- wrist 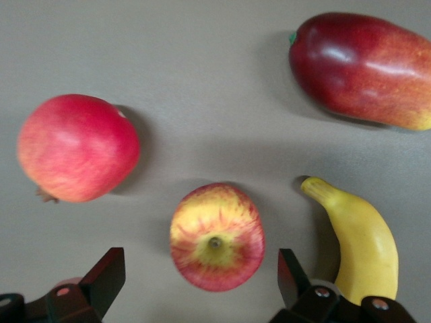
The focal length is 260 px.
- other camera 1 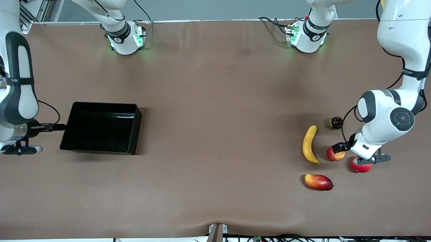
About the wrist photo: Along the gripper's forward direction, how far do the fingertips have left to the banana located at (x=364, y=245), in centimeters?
3.4 cm
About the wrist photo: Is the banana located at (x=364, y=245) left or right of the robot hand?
right
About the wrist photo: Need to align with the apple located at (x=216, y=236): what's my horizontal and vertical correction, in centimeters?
right by 0.9 cm and up by 1.4 cm
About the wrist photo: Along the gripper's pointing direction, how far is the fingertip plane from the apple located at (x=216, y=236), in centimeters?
0.9 cm
